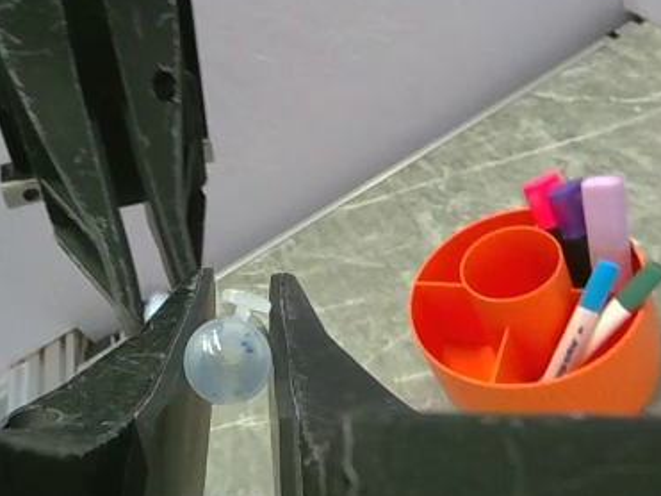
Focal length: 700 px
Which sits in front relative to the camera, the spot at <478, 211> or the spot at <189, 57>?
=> The spot at <189, 57>.
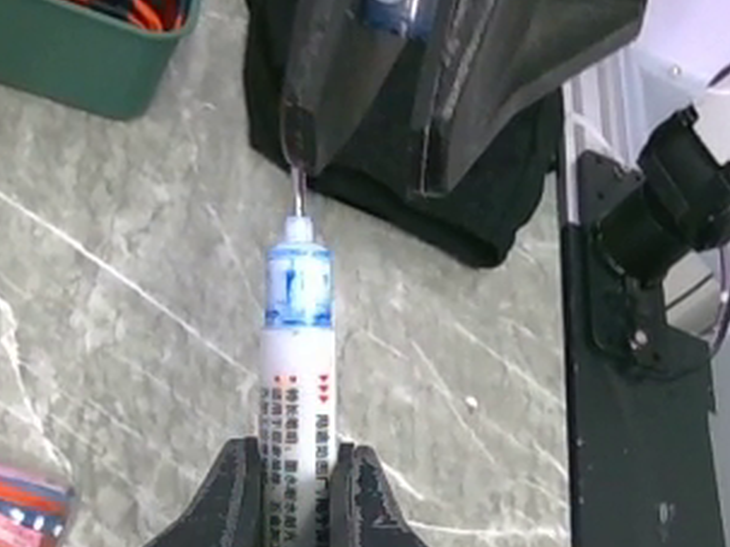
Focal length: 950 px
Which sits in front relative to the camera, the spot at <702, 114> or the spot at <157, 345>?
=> The spot at <157, 345>.
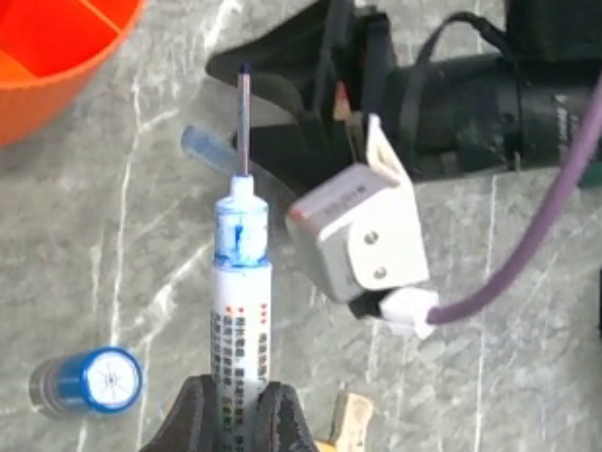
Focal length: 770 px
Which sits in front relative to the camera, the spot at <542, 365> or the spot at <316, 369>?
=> The spot at <316, 369>.
